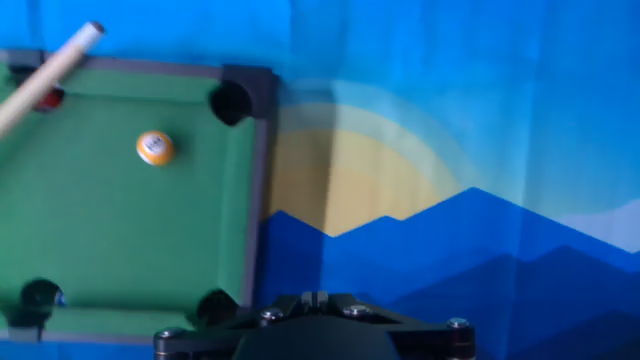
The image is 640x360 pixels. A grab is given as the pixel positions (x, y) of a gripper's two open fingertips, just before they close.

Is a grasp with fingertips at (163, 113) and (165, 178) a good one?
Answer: Yes

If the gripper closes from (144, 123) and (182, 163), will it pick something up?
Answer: Yes

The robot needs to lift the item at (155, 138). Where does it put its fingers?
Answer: [[148, 117], [172, 174]]

